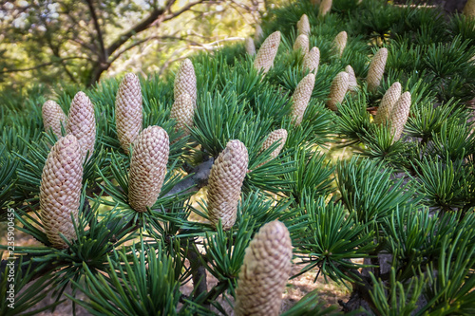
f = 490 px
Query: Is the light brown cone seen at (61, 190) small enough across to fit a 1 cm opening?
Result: No.
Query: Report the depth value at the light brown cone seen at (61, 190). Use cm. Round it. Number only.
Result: 29
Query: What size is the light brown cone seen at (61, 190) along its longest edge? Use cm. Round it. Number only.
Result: 7
